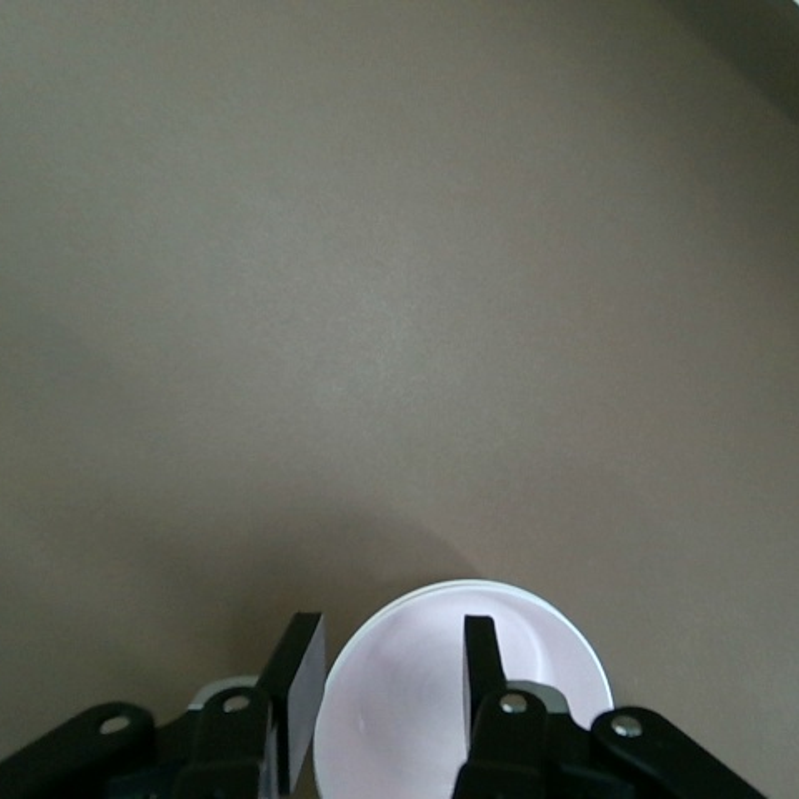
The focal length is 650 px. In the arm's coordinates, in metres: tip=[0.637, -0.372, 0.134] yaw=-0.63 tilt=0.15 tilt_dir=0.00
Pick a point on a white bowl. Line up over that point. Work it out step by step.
White bowl: pixel (388, 739)
Where the gripper would land: (376, 540)
Error right in the picture: about 0.003 m
Error up in the picture: about -0.077 m
Picture right, in the arm's axes = (cos(yaw), sin(yaw)) = (cos(-0.63), sin(-0.63)) = (0.808, -0.589)
Picture up, in the arm's axes = (-sin(yaw), cos(yaw)) = (0.589, 0.808)
Move = error right * picture right + error up * picture up = 0.003 * (0.808, -0.589) + (-0.077) * (0.589, 0.808) = (-0.043, -0.064) m
New position = tip + move = (0.637, -0.372) + (-0.043, -0.064) = (0.594, -0.436) m
Distance to move = sqrt((-0.043)^2 + (-0.064)^2) = 0.077 m
Already lined up (within 0.02 m)? 0.077 >= 0.02, so no
